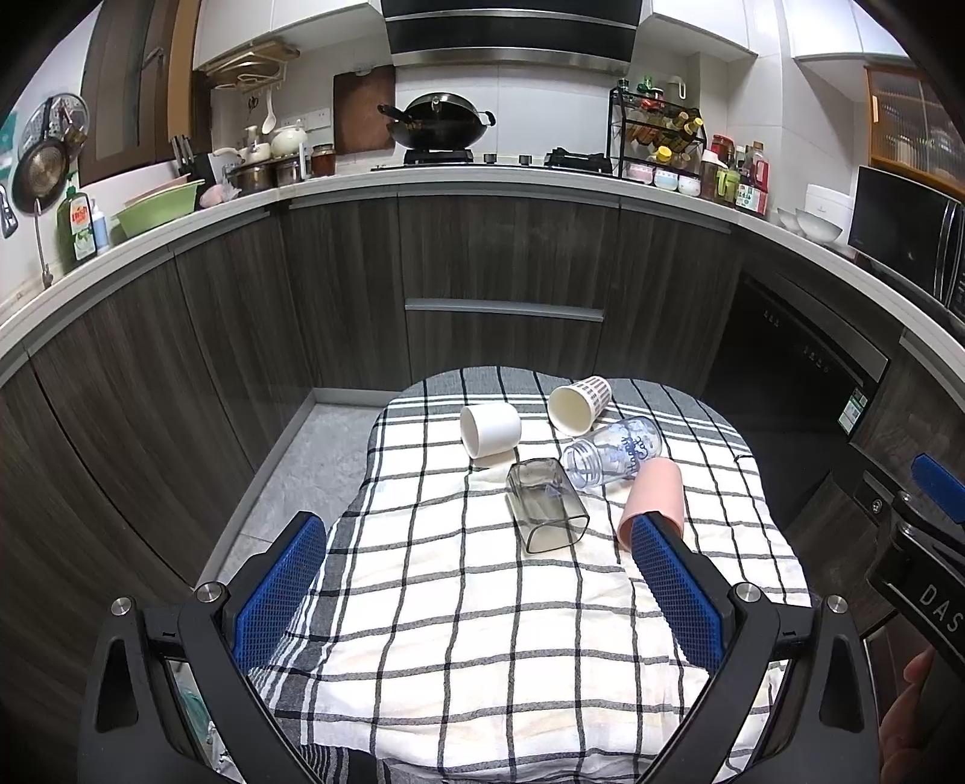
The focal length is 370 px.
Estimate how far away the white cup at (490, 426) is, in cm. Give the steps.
Physical size ≈ 6.8 cm
Edge pixels: (487, 403), (495, 455)
Apparent size = √((495 − 487)² + (455 − 403)²) = 53 px
Distance = focal length × physical size ÷ apparent size = 370 × 6.8 ÷ 53 = 47.5 cm
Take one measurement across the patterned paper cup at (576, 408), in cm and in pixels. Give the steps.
Physical size ≈ 9.8 cm
Edge pixels: (550, 417), (611, 398)
Apparent size = √((611 − 550)² + (417 − 398)²) = 64 px
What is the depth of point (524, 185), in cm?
83.3
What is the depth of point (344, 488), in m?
1.065
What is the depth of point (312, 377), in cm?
128.6
